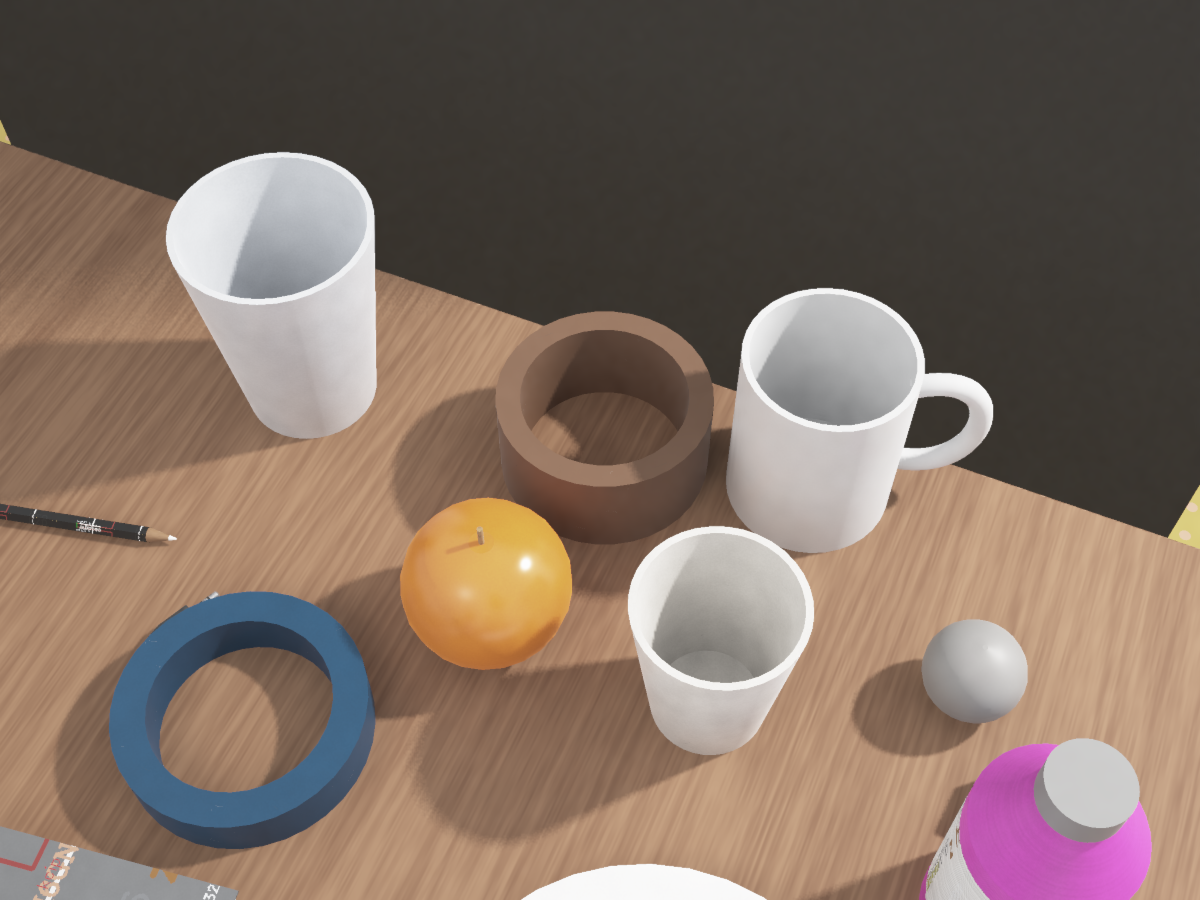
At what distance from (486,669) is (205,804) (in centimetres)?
12.3

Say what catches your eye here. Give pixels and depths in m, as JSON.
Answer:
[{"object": "cup", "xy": [276, 253], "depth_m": 0.695}, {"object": "mug", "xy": [836, 384], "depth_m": 0.685}]

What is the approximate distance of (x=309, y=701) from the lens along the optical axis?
2.068 ft

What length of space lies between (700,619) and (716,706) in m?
0.07

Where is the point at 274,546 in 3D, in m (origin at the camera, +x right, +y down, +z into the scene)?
(-0.148, 0.044, 0.674)

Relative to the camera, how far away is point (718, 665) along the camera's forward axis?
635 mm

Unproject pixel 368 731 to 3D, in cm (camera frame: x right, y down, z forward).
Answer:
(-9.5, 11.6, 60.9)

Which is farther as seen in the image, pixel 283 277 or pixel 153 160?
pixel 153 160

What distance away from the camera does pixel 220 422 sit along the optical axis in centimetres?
71.4

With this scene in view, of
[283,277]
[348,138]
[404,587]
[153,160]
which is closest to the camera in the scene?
[404,587]

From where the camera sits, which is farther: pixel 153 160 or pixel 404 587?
pixel 153 160

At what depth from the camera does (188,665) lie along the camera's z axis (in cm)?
63.1

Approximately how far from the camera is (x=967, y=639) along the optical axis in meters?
0.60

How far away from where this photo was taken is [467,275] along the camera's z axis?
1.17 m

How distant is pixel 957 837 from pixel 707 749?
0.403 ft

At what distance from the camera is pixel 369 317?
66.5 centimetres

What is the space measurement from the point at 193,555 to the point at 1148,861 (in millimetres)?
418

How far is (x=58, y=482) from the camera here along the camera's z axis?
2.277 feet
